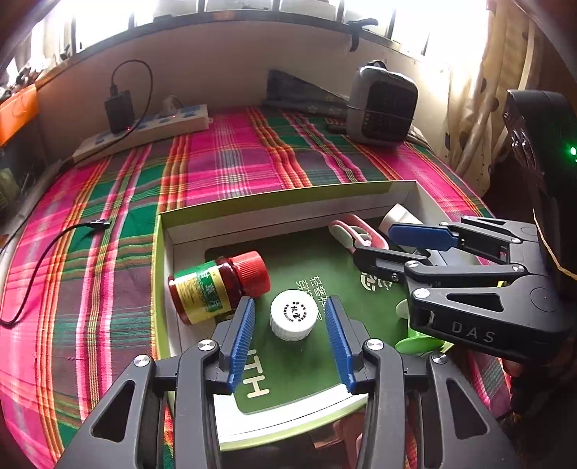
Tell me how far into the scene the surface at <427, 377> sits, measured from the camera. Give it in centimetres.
5.9
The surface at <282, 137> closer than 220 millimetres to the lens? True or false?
False
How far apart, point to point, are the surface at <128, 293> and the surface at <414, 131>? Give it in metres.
0.550
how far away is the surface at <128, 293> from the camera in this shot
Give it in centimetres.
13.2
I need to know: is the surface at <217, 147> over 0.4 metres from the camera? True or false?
False
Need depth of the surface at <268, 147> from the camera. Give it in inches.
10.7
